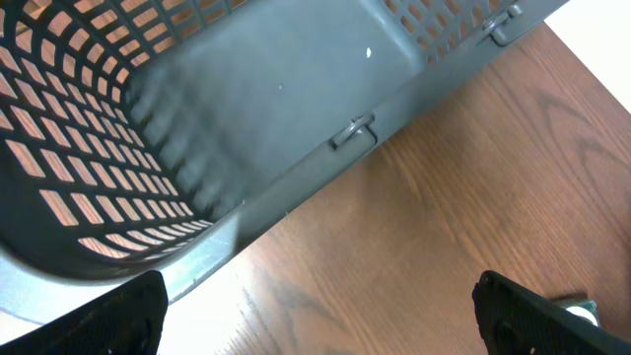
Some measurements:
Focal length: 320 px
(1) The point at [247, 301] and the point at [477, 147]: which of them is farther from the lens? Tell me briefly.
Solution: Probably the point at [477, 147].
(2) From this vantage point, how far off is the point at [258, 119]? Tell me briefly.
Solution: 43.6 cm or so.
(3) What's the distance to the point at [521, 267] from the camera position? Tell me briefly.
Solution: Estimated at 43.5 cm.
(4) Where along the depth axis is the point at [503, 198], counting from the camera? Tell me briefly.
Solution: 45.1 cm, roughly.
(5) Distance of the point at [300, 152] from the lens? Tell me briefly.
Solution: Maybe 43.3 cm.
